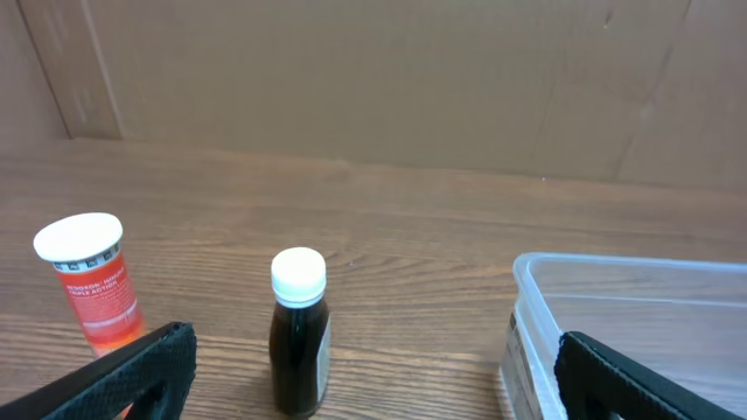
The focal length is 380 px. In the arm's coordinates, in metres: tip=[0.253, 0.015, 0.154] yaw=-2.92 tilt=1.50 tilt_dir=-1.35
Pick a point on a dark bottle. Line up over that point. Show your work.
Dark bottle: at (299, 330)
Going straight down, the gripper lands: below the picture
Gap right in the picture: about -0.032 m
Gap up in the picture: about 0.079 m
Picture right, in the arm's axes = (cos(yaw), sin(yaw)) = (cos(-2.92), sin(-2.92)) = (-0.976, -0.220)
Picture up, in the arm's axes = (-sin(yaw), cos(yaw)) = (0.220, -0.976)
Move = gap right * picture right + gap up * picture up = -0.032 * (-0.976, -0.220) + 0.079 * (0.220, -0.976) = (0.049, -0.070) m
Target = tip + move = (0.253, 0.015) + (0.049, -0.070) = (0.302, -0.055) m
Distance to move = sqrt(0.049^2 + (-0.070)^2) = 0.085 m
Lined up before the move (within 0.02 m)? 0.085 >= 0.02, so no
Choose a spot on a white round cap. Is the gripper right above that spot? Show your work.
White round cap: at (82, 235)
Going straight down, the gripper lands: below the picture
Gap right in the picture: about -0.135 m
Gap up in the picture: about 0.082 m
Picture right, in the arm's axes = (cos(yaw), sin(yaw)) = (cos(-2.92), sin(-2.92)) = (-0.976, -0.220)
Picture up, in the arm's axes = (-sin(yaw), cos(yaw)) = (0.220, -0.976)
Move = gap right * picture right + gap up * picture up = -0.135 * (-0.976, -0.220) + 0.082 * (0.220, -0.976) = (0.150, -0.050) m
Target = tip + move = (0.253, 0.015) + (0.150, -0.050) = (0.403, -0.035) m
Distance to move = sqrt(0.150^2 + (-0.050)^2) = 0.158 m
Lined up (within 0.02 m)? 0.158 >= 0.02, so no
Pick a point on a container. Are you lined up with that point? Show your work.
Container: at (660, 307)
Going straight down, the gripper lands: below the picture
Gap right in the picture: about 0.217 m
Gap up in the picture: about 0.135 m
Picture right, in the arm's axes = (cos(yaw), sin(yaw)) = (cos(-2.92), sin(-2.92)) = (-0.976, -0.220)
Picture up, in the arm's axes = (-sin(yaw), cos(yaw)) = (0.220, -0.976)
Move = gap right * picture right + gap up * picture up = 0.217 * (-0.976, -0.220) + 0.135 * (0.220, -0.976) = (-0.182, -0.180) m
Target = tip + move = (0.253, 0.015) + (-0.182, -0.180) = (0.071, -0.165) m
Distance to move = sqrt((-0.182)^2 + (-0.180)^2) = 0.256 m
Lined up (within 0.02 m)? 0.256 >= 0.02, so no
